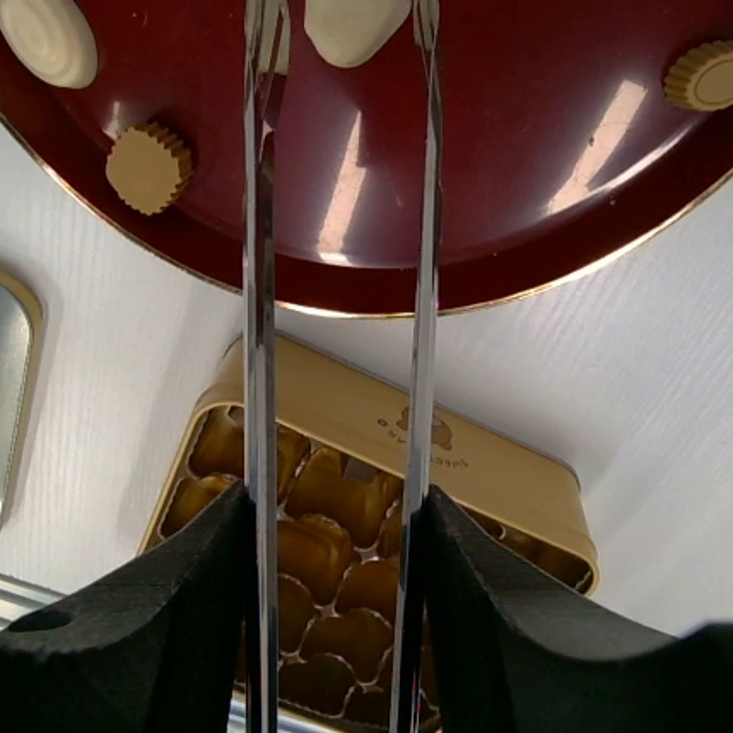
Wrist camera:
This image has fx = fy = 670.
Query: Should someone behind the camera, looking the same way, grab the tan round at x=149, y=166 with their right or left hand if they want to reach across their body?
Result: right
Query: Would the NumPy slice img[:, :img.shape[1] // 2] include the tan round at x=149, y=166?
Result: yes
